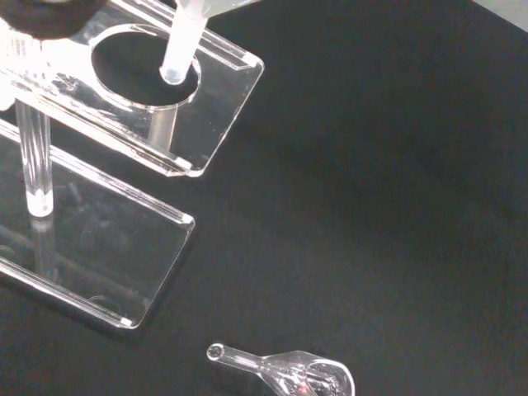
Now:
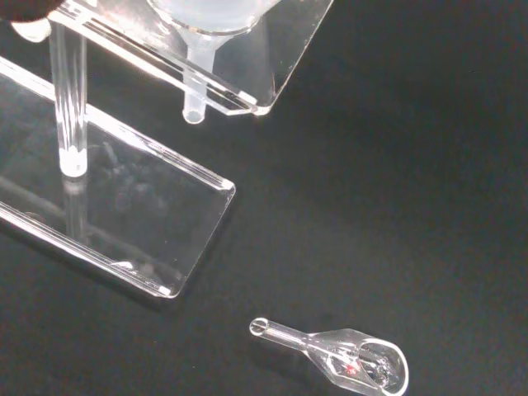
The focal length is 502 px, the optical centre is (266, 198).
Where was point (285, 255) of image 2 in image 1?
[241, 283]
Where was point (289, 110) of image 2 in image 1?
[246, 146]
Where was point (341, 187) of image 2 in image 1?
[295, 217]
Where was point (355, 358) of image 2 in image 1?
[304, 378]
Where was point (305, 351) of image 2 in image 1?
[259, 373]
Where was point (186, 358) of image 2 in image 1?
[148, 384]
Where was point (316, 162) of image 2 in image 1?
[271, 194]
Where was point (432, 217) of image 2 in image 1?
[379, 242]
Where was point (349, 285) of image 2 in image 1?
[301, 309]
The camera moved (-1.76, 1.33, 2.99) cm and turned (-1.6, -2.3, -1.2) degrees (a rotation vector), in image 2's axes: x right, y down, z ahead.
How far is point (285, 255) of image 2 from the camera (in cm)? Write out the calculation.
Same point in image 1: (241, 283)
Lens distortion: small
Without the rotation = (241, 283) rotated by (1.6, 2.3, 1.2) degrees = (260, 268)
Disparity in x = 260 - 285 = -25 px
Pixels from centre = 260 - 266 = -6 px
Depth = (focal length * move right - pixels from centre * move ahead) / disparity = (502 * (-1.76) - (-6) * 2.99) / (-25) = (-883.52 - (-17.94)) / (-25) = -865.58 / (-25) = 34.6 cm
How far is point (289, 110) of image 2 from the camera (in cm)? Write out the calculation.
Same point in image 1: (246, 146)
Lens distortion: small
Without the rotation = (246, 146) rotated by (1.6, 2.3, 1.2) degrees = (267, 132)
Disparity in x = 267 - 289 = -22 px
Pixels from centre = 267 - 266 = 1 px
Depth = (focal length * move right - pixels from centre * move ahead) / disparity = (502 * (-1.76) - 1 * 2.99) / (-22) = (-883.52 - 2.99) / (-22) = -886.51 / (-22) = 40.3 cm
